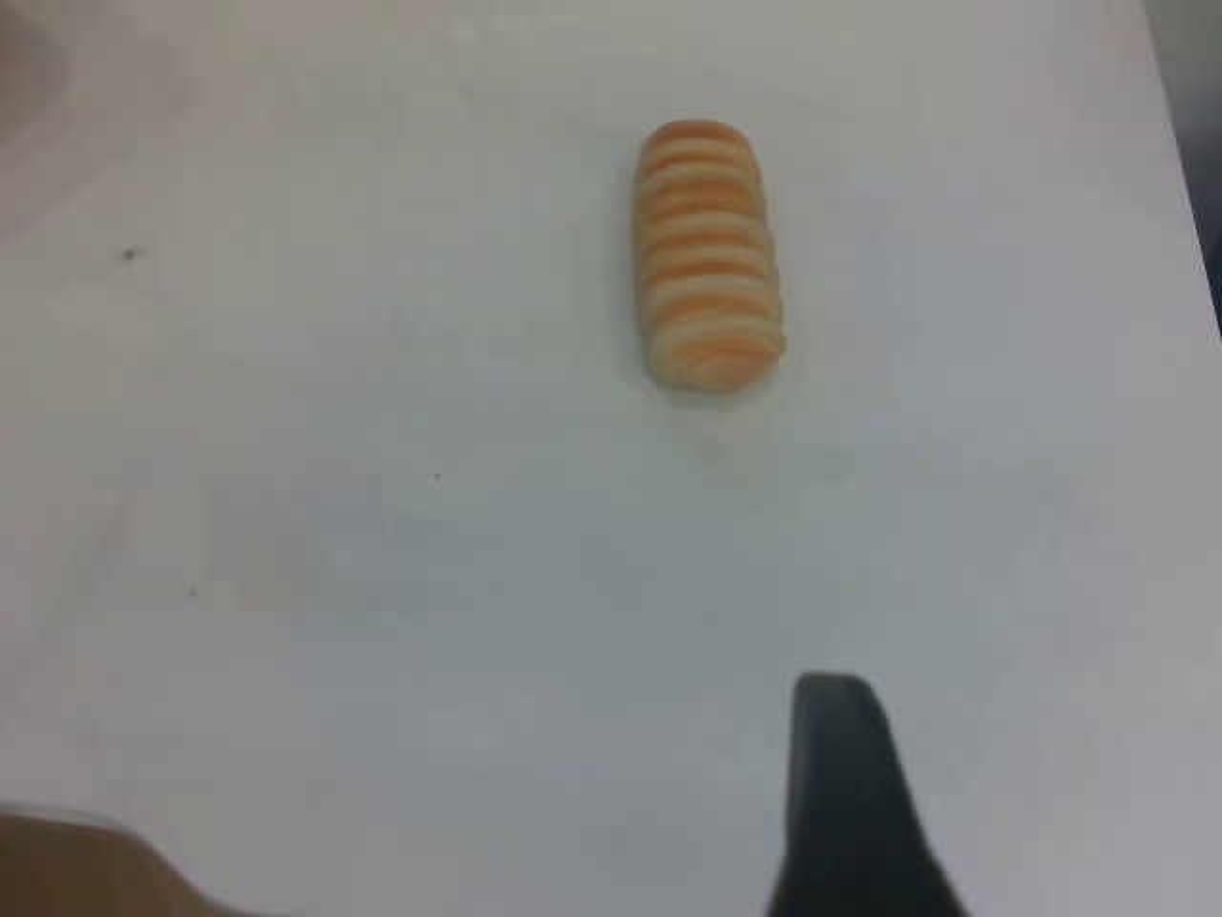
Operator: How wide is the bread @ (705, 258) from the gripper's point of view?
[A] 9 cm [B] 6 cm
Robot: B
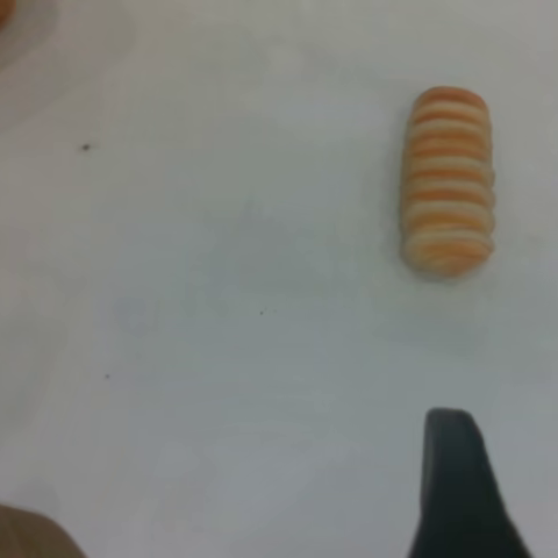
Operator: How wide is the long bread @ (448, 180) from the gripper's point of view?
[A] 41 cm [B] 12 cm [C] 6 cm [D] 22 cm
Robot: C
